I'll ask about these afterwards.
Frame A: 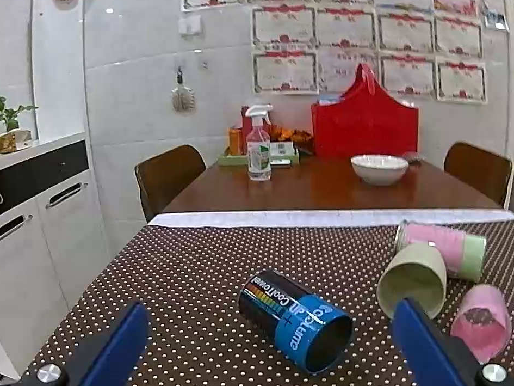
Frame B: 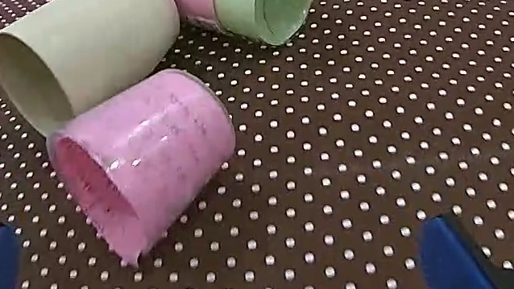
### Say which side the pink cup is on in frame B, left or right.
left

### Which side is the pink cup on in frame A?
right

